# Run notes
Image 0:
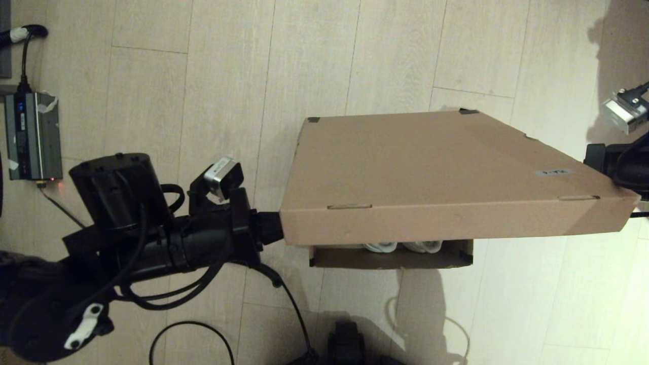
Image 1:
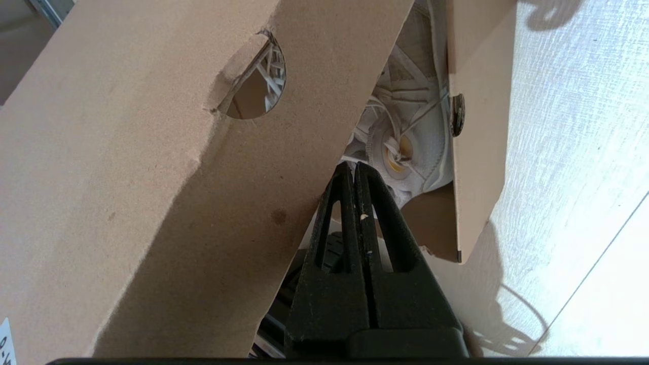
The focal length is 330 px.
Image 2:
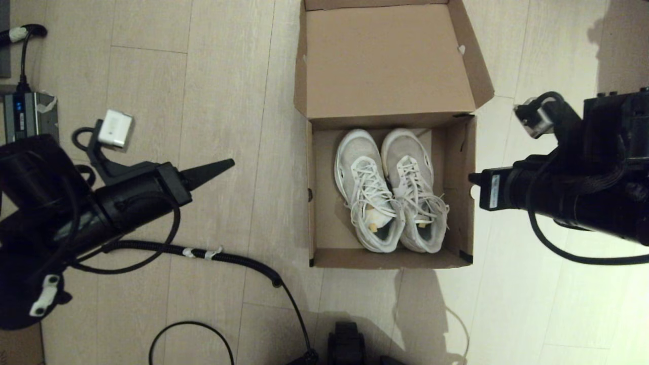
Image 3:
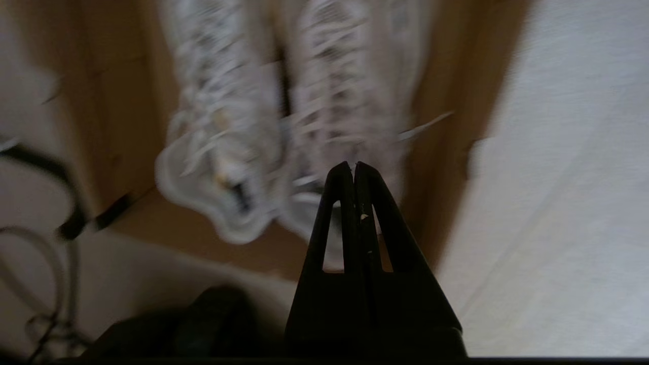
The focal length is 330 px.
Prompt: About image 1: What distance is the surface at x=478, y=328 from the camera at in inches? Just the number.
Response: 23.8

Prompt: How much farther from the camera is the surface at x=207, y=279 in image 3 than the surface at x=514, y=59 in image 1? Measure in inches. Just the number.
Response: 11.5

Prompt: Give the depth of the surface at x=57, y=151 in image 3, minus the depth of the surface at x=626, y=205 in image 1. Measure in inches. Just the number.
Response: 6.4

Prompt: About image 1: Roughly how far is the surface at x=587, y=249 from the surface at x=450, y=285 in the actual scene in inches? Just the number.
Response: 10.1

